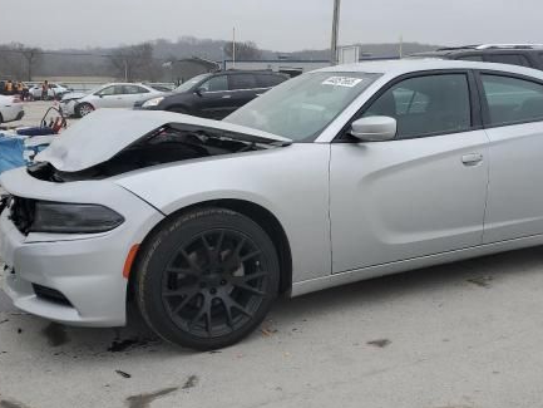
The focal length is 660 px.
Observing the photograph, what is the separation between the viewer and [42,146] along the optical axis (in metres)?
6.71

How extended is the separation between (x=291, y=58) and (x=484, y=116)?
1679 inches

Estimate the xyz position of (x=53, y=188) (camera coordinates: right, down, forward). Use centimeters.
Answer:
(-112, -8, 351)

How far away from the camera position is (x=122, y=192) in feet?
11.1

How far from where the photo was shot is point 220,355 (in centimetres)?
355

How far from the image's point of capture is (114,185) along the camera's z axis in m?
3.42

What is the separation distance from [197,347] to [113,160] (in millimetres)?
1136

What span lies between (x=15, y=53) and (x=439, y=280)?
2084 inches

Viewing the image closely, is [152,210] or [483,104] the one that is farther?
[483,104]

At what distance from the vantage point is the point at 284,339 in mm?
3766

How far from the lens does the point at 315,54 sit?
4561cm

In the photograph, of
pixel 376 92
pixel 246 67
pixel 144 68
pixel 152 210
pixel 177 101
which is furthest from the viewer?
pixel 144 68

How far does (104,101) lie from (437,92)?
79.1ft

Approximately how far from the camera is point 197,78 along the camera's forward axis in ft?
55.7

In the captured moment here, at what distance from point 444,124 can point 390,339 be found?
1519 mm

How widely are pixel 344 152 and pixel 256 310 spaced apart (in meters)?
1.05

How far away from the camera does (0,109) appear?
63.7ft

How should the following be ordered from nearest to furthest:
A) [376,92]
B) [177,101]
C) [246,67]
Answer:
[376,92] < [177,101] < [246,67]

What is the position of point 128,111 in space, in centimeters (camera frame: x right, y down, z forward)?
(-88, -57, 420)

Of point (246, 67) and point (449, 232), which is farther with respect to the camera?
point (246, 67)

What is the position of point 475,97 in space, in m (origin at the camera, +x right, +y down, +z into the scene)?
(1.41, -0.73, 4.49)

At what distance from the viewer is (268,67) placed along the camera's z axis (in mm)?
42842

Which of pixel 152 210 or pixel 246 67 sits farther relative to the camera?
pixel 246 67
